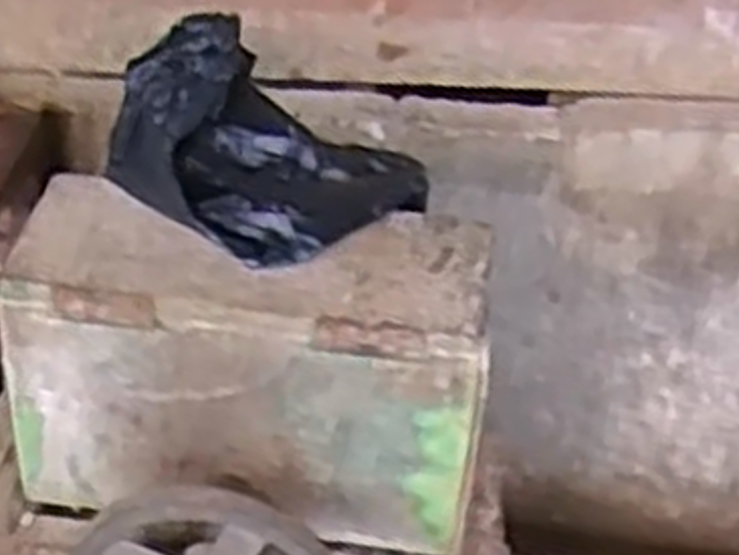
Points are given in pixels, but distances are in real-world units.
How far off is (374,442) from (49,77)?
0.920 metres

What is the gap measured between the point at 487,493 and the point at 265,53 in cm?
81.9

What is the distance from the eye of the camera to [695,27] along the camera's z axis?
176.9 cm

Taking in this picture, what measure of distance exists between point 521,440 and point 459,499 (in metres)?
0.996

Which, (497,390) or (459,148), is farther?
(497,390)

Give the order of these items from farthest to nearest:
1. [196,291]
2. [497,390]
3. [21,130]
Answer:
[497,390] → [21,130] → [196,291]

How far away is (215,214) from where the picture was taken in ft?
3.395

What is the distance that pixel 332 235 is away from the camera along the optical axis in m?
1.057

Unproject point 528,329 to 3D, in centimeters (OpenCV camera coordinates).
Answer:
(21.0, 7.0, 197.4)

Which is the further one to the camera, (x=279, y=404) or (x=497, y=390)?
(x=497, y=390)

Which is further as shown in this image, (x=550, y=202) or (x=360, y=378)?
(x=550, y=202)

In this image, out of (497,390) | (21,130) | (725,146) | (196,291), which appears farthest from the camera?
(497,390)

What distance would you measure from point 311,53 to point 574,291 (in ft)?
1.504

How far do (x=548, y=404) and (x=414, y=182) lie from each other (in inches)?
38.71

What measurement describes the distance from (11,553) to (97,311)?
251 mm

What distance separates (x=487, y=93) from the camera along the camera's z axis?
6.073 ft

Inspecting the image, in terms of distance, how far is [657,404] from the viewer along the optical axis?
202.3cm

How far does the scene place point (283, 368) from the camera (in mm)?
1037

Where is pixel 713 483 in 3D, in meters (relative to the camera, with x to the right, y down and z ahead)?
(0.484, 0.291, 2.107)

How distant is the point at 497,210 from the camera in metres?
1.828

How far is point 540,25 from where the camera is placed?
1.778 metres

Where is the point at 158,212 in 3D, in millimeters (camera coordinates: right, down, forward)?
(-156, -48, 1077)

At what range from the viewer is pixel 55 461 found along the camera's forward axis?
1126 millimetres
